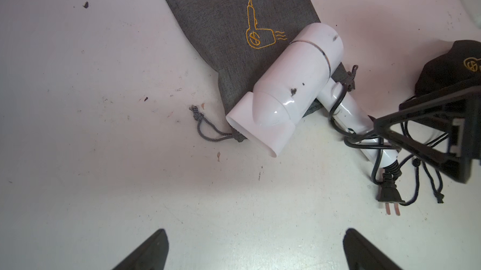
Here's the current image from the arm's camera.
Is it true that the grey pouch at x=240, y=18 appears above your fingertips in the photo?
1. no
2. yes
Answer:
2.
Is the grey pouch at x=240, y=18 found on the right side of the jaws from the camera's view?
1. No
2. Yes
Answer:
1.
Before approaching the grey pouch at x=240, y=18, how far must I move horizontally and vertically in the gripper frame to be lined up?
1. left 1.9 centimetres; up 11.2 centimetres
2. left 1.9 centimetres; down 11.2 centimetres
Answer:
1.
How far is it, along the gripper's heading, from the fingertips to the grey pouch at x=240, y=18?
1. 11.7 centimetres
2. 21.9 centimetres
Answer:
2.
